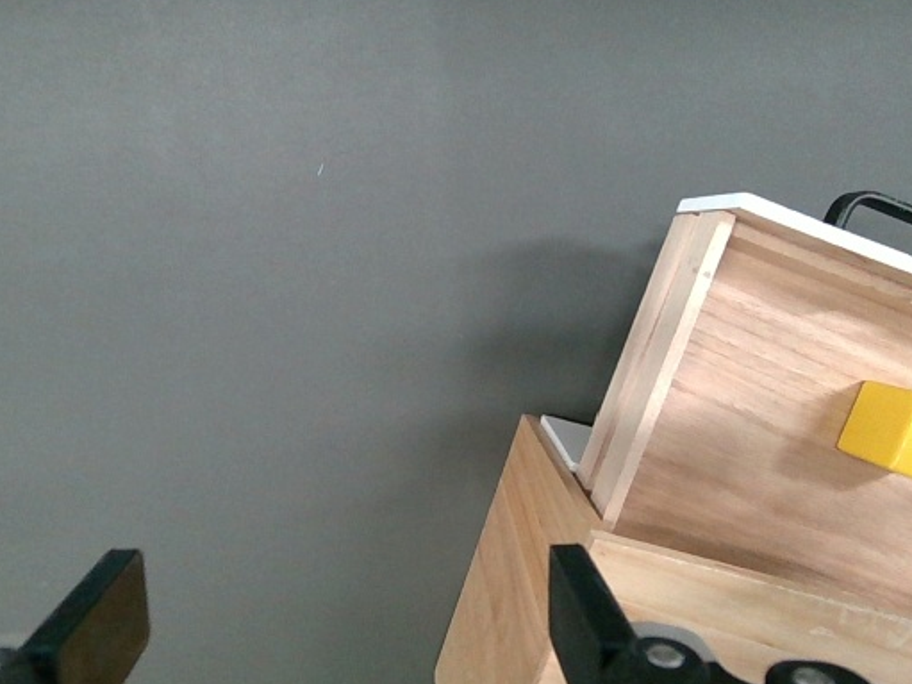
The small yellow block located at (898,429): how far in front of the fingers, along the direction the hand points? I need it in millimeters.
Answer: 242 millimeters
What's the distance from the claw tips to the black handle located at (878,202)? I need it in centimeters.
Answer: 40.5 centimeters
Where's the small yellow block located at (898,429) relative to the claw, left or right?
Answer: Right
